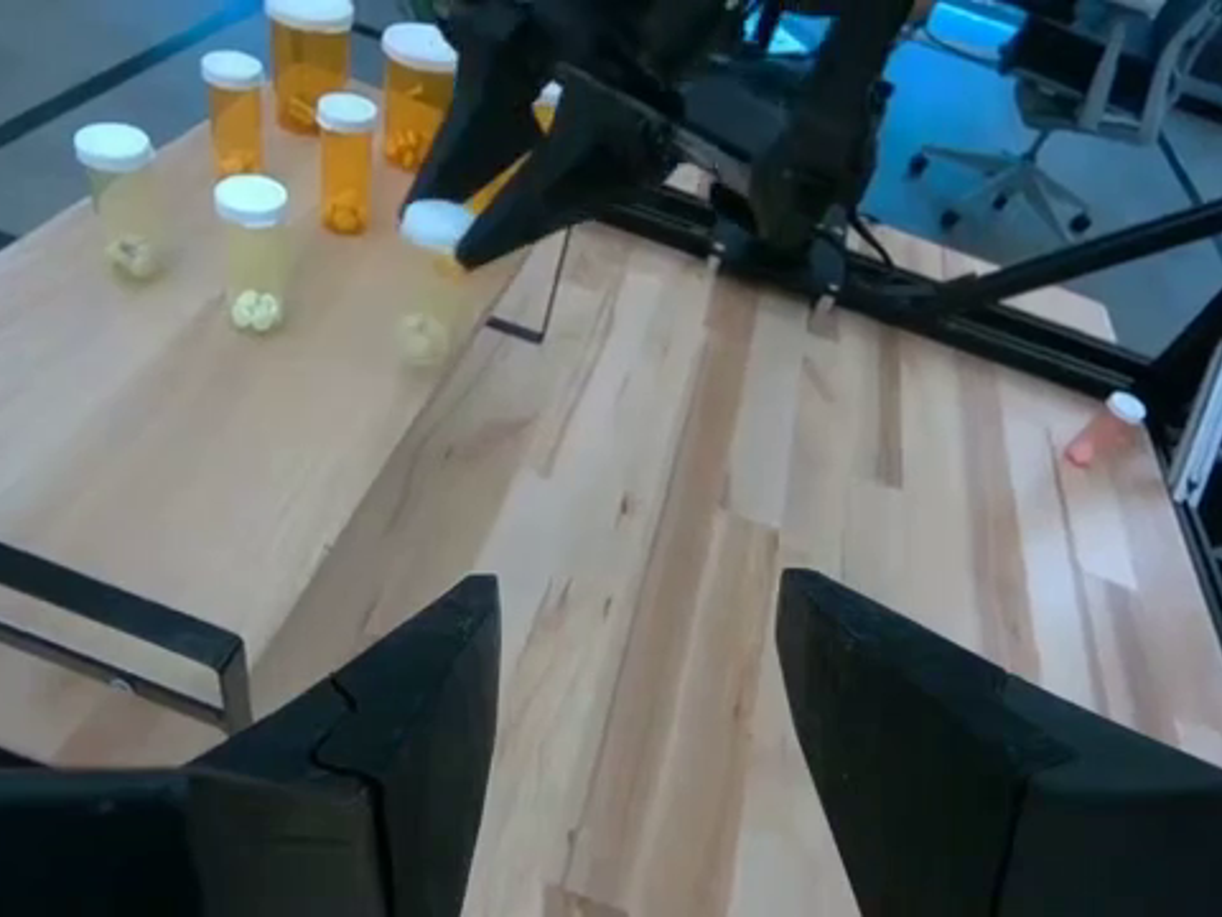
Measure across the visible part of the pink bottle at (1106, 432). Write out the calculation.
True size ≈ 6.5 cm
Opposite edges: (1080, 464), (1136, 398)
Apparent size = √((1136 - 1080)² + (464 - 398)²) = 87 px
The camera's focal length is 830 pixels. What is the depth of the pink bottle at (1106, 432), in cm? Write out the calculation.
Distance from the camera = focal length · true size / apparent size = 830 · 6.5 / 87 = 62.0 cm
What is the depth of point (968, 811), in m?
0.064
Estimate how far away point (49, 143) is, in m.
2.108
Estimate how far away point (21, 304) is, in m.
0.333
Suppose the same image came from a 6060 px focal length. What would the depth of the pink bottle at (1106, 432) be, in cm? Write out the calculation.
Distance from the camera = focal length · true size / apparent size = 6060 · 6.5 / 87 = 452.8 cm
